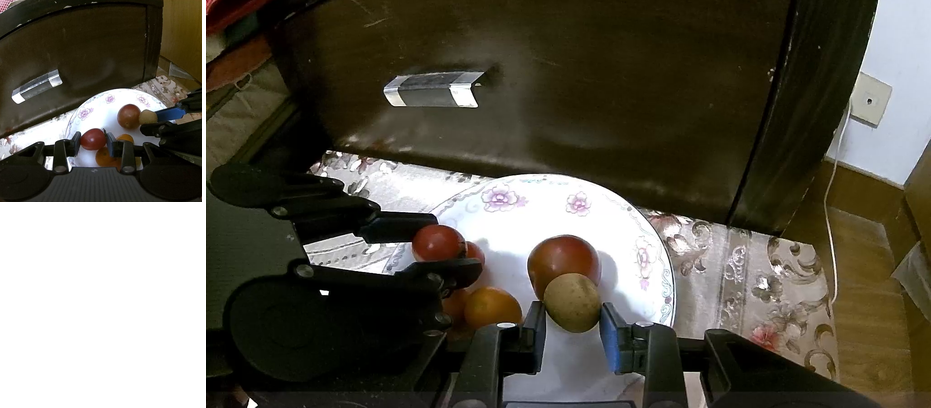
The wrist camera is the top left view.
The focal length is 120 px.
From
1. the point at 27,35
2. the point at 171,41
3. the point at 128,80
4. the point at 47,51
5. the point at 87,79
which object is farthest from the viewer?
the point at 171,41

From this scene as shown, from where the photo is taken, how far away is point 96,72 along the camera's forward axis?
208mm

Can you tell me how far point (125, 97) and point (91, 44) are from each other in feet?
0.373

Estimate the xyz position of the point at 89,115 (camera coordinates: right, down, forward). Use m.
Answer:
(-0.022, 0.026, 0.211)

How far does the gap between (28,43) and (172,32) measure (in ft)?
2.483

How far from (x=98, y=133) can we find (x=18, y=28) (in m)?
0.177

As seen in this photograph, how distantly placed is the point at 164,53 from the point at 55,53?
30.46 inches

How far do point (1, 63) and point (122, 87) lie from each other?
243mm

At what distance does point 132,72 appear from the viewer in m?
0.243

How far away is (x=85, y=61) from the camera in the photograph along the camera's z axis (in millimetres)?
184

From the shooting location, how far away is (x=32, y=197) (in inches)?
1.20

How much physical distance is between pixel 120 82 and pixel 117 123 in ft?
0.306

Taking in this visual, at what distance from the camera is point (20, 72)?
144mm

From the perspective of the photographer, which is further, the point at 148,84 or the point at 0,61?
the point at 148,84

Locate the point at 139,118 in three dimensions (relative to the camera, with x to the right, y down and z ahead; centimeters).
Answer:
(5.6, 2.5, 16.0)

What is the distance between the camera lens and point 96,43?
169mm

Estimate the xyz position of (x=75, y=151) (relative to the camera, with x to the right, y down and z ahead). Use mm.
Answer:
(-24, 49, 103)

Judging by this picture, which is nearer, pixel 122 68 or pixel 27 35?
pixel 27 35

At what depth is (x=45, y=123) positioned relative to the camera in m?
0.220

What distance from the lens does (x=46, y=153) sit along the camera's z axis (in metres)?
0.084

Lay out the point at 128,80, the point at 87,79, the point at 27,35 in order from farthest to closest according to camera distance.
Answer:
the point at 128,80, the point at 87,79, the point at 27,35

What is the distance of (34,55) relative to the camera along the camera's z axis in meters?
0.139

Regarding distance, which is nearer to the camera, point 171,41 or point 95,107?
point 95,107
